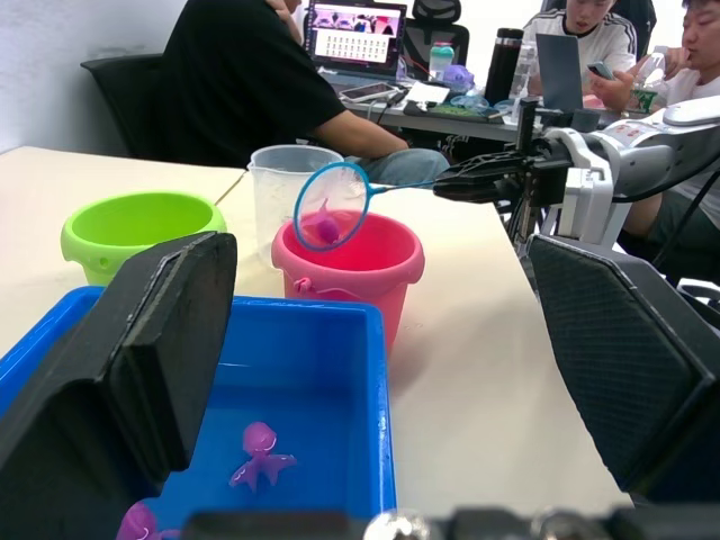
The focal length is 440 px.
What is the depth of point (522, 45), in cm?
125.2
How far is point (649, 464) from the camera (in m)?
0.064
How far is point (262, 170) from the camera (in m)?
0.379
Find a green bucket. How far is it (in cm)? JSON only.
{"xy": [108, 231], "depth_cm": 34.5}
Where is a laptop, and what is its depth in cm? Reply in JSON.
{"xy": [353, 38], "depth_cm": 154.2}
